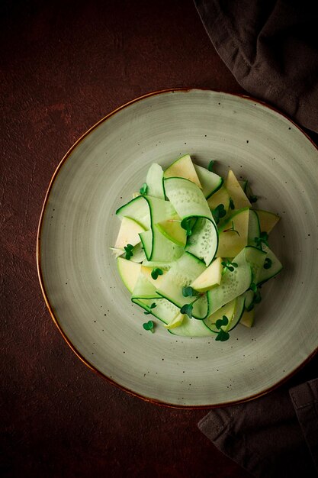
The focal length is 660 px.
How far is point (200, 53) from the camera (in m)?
0.590
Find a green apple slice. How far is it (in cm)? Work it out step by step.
Location: (236, 192)
Endpoints: (227, 173), (244, 207)
Span in the image = √((244 - 227)² + (207 - 173)²) = 38 px
Real span ≈ 3.2 cm
Depth = focal length × real span / span in the image = 660 × 3.2 / 38 = 55.6 cm
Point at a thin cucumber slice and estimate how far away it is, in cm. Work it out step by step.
Location: (194, 208)
Endpoints: (177, 178), (212, 259)
Span in the image = √((212 - 177)² + (259 - 178)²) = 88 px
Real span ≈ 7.1 cm
Depth = focal length × real span / span in the image = 660 × 7.1 / 88 = 53.2 cm
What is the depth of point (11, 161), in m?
0.608
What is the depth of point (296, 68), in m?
0.558
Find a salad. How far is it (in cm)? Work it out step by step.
Location: (195, 250)
Endpoints: (172, 163), (221, 340)
Span in the image = √((221 - 172)² + (340 - 163)²) = 184 px
Real span ≈ 15.0 cm
Depth = focal length × real span / span in the image = 660 × 15.0 / 184 = 53.8 cm
